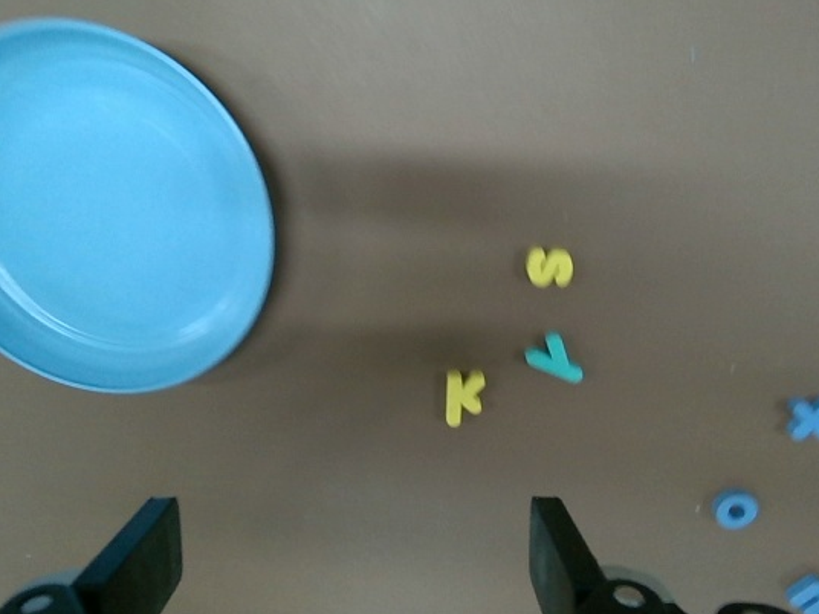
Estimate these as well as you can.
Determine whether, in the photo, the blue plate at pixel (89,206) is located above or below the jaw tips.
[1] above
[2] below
1
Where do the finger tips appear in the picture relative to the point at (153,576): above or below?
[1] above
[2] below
1
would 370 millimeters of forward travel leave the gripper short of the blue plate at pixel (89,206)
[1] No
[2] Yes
1
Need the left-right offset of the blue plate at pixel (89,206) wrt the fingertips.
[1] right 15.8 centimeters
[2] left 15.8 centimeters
2
